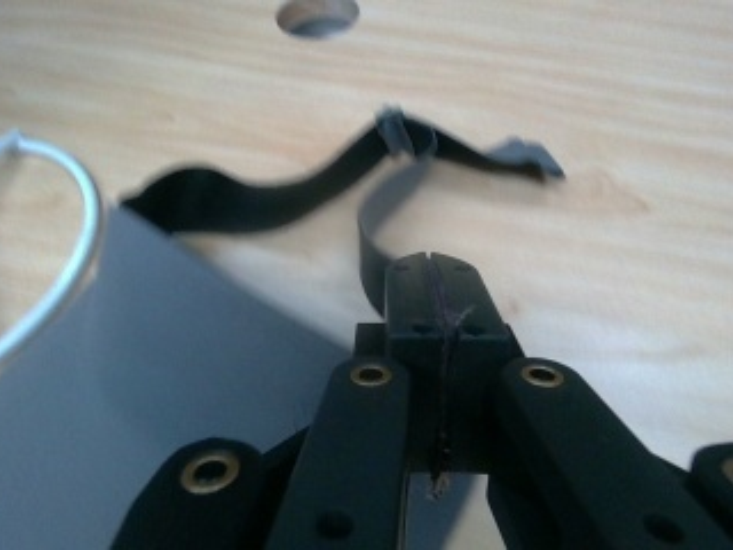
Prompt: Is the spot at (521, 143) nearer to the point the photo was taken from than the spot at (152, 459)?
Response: no

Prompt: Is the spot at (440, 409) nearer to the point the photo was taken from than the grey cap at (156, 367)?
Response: yes

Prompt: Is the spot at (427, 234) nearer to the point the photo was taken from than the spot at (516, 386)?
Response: no

